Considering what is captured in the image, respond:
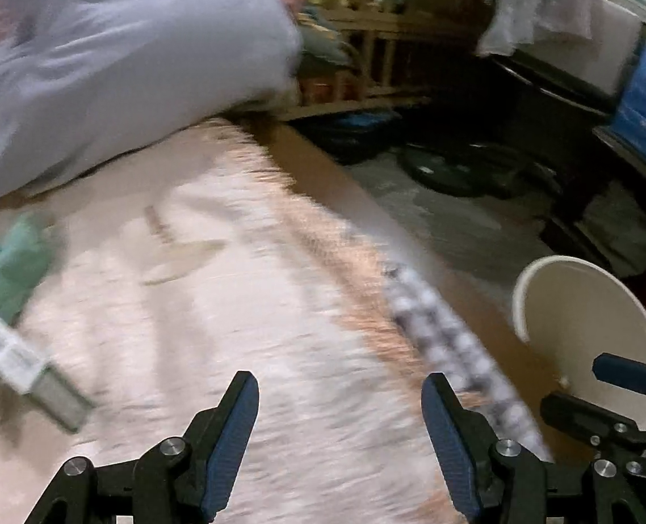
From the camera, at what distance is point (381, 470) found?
0.507ft

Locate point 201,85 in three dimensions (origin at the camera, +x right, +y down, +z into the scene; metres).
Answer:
(-0.119, -0.175, 0.298)

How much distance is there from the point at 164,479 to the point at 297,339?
0.14 m

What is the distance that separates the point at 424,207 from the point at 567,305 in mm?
663

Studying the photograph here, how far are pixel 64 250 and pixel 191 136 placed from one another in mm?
172

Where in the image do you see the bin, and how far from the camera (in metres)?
[583,324], 0.438 metres

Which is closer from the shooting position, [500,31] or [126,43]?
[126,43]

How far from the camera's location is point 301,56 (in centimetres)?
42.1

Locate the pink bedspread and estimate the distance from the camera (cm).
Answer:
(242, 295), 22.8 cm

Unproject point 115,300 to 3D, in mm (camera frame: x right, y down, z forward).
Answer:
(-160, 26, 234)

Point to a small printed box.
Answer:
(32, 369)

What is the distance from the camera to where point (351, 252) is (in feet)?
0.76

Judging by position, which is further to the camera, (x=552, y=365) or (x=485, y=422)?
(x=552, y=365)

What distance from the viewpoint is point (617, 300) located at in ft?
1.24

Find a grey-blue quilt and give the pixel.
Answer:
(106,57)

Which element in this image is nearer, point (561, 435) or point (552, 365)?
point (561, 435)

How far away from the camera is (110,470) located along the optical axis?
0.07m

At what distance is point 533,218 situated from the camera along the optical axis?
3.528 ft

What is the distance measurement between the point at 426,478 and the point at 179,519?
14.0 centimetres

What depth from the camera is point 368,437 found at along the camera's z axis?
166 mm

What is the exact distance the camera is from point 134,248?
26.4 cm
